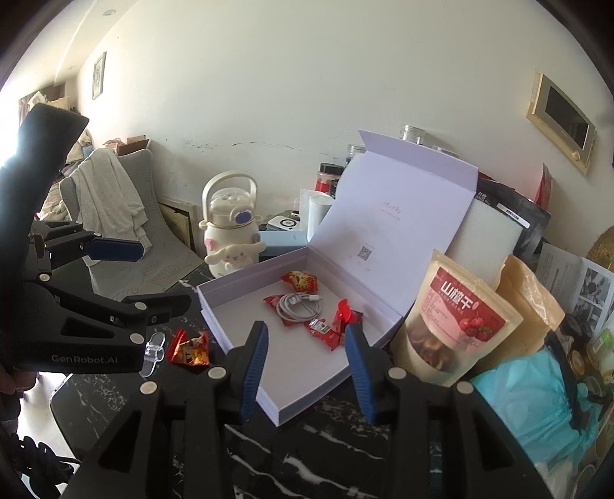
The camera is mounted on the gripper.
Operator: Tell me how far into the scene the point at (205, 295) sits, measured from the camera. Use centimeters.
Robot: It's about 34.7 centimeters away.
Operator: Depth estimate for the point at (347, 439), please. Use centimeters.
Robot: The point at (347, 439) sits about 22.7 centimeters away.
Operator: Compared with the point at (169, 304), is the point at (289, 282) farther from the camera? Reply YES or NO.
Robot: YES
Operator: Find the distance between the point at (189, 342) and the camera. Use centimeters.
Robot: It's about 27.9 centimeters away.
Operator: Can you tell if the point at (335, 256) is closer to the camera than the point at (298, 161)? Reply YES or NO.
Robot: YES
